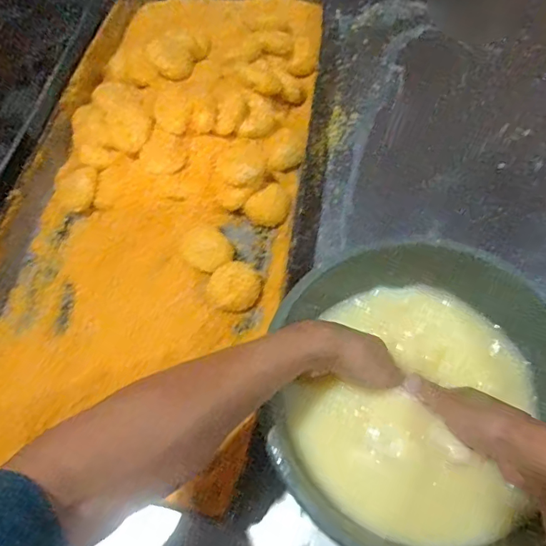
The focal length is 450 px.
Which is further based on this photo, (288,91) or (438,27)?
(438,27)

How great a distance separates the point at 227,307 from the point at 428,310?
0.23m

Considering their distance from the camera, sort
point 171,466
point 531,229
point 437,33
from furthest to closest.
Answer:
point 437,33
point 531,229
point 171,466

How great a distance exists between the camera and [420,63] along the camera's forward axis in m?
0.77

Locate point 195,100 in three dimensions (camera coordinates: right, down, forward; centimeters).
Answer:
(-9.9, -22.3, 58.4)

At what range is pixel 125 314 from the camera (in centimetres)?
56.7

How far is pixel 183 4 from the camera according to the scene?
80.7cm

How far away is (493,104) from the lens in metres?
0.72

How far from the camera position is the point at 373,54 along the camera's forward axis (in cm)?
78.2

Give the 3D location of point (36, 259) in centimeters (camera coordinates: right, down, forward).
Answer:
(-31.7, -1.8, 60.8)

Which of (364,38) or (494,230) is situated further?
(364,38)

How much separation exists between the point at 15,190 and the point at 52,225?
6.5 cm

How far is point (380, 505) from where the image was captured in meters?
0.41

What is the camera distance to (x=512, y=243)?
0.61 metres

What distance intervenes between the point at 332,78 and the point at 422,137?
18.7 centimetres

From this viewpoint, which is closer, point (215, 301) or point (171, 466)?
point (171, 466)

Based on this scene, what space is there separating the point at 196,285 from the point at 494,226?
0.41 metres

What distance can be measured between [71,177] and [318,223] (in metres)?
0.36

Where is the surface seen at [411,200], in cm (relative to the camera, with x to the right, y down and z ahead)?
(19.6, -10.2, 64.0)

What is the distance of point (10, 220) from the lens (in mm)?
585

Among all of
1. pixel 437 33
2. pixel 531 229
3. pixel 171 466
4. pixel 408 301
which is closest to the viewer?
pixel 171 466

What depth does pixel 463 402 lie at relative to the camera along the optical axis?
39.3cm

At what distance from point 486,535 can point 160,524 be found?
305mm
